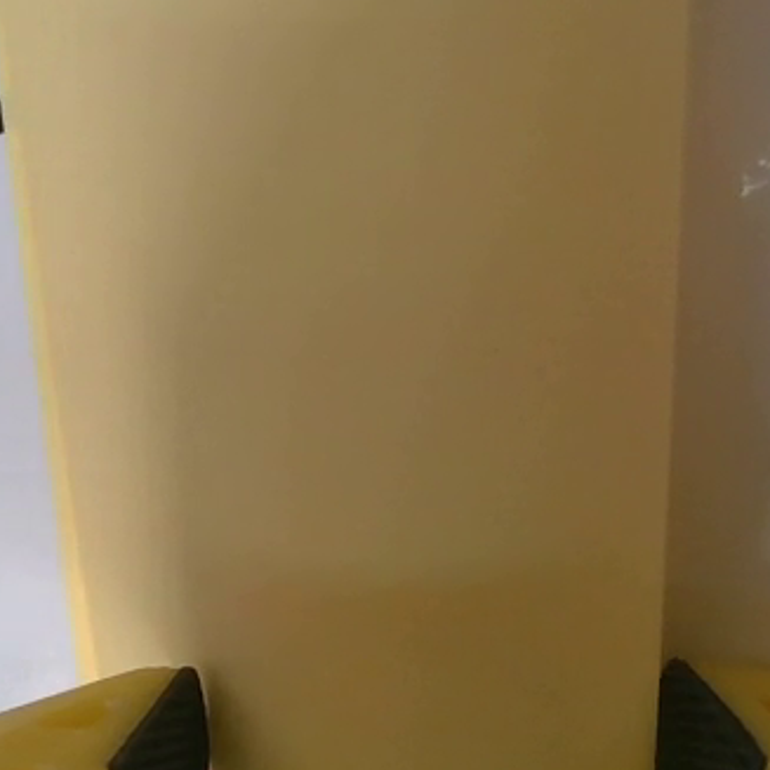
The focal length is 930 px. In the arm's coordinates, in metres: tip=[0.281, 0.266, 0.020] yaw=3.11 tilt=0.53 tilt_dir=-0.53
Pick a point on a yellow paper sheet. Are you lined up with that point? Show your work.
Yellow paper sheet: pixel (344, 50)
Going straight down, the gripper lands at: (436, 709)
Offset right in the picture ≈ -0.009 m
Offset up in the picture ≈ 0.064 m
Picture right, in the arm's axes = (cos(yaw), sin(yaw)) = (cos(3.11), sin(3.11)) = (-1.000, 0.032)
Picture up, in the arm's axes = (-sin(yaw), cos(yaw)) = (-0.032, -1.000)
Move = offset right × picture right + offset up × picture up = -0.009 × (-1.000, 0.032) + 0.064 × (-0.032, -1.000) = (0.007, -0.064) m
Target = tip + move = (0.281, 0.266) + (0.007, -0.064) = (0.288, 0.202) m
Length of the move = √(0.007² + (-0.064)²) = 0.064 m
Lined up (within 0.02 m)? 0.064 ≥ 0.02, so no
